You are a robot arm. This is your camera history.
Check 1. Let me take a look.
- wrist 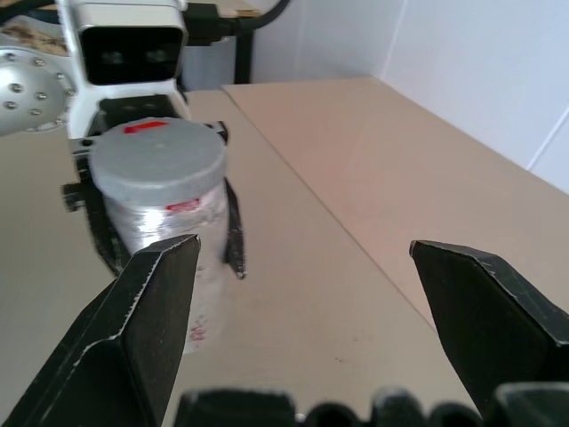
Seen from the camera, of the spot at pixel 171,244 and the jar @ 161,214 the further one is the jar @ 161,214.
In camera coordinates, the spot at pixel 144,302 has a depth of 2.5in.
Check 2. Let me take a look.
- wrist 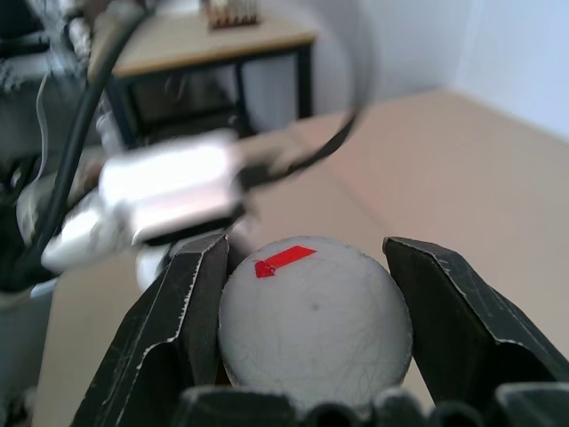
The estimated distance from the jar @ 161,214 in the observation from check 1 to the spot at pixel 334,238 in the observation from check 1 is 12.7in.
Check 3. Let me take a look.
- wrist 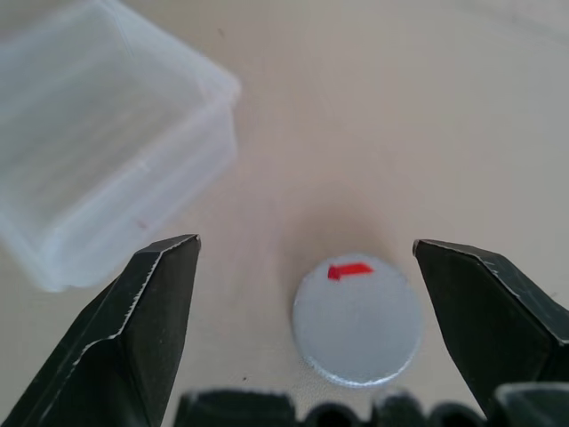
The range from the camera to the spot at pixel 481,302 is 2.8in.
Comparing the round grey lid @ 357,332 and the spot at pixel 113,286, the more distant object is the round grey lid @ 357,332.
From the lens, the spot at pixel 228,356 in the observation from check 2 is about 3.0in away.
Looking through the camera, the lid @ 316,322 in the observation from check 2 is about 3.0in away.
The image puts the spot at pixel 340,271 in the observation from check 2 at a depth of 3.4in.
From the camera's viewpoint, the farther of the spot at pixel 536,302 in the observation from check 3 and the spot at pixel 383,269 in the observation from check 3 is the spot at pixel 383,269 in the observation from check 3.
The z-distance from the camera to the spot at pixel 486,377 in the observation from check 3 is 2.9in.
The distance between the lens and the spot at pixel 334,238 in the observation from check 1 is 16.9in.
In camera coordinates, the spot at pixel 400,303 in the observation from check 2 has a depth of 3.3in.
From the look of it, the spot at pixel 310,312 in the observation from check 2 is 3.1in from the camera.
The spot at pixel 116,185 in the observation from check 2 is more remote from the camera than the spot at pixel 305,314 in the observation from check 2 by 1.8in.
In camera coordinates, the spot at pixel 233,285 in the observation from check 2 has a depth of 3.5in.
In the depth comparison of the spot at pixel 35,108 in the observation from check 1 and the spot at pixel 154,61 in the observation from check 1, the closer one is the spot at pixel 154,61 in the observation from check 1.
